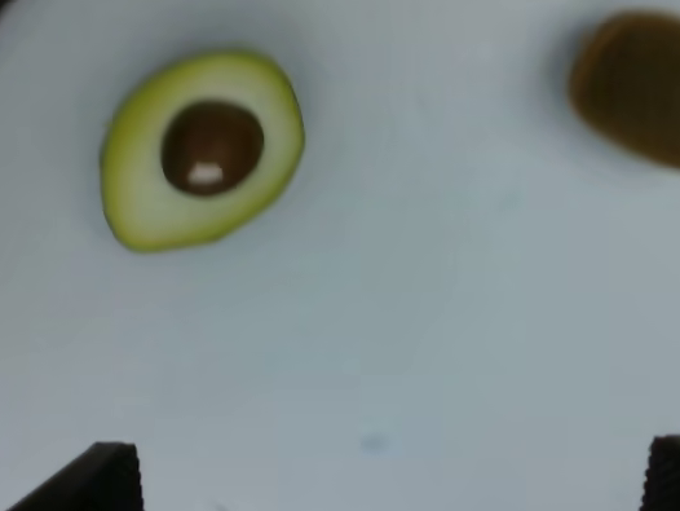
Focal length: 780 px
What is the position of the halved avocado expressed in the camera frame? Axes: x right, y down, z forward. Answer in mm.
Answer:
(-58, -44, 274)
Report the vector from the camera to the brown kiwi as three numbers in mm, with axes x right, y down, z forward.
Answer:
(114, -71, 298)
